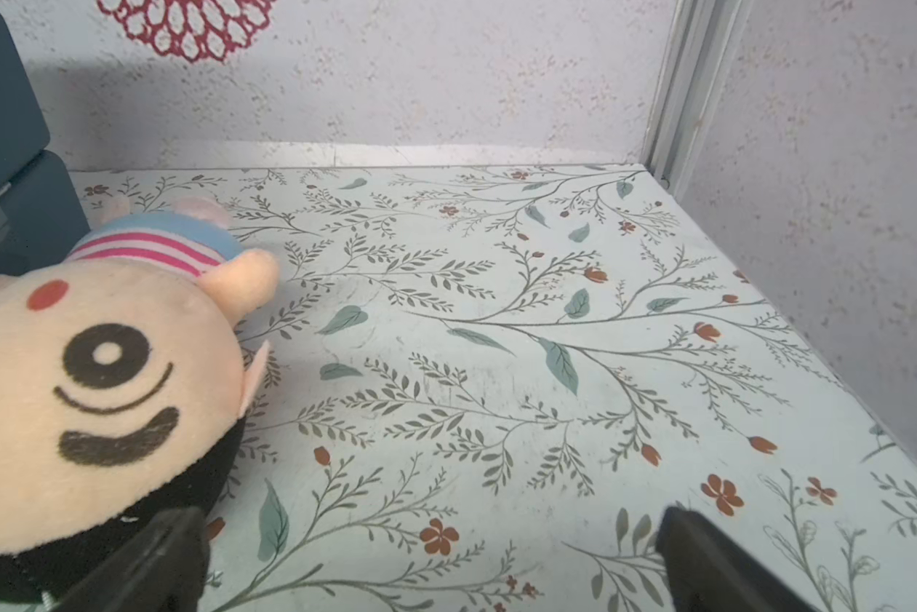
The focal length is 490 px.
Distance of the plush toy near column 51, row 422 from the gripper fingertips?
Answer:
12.3 centimeters
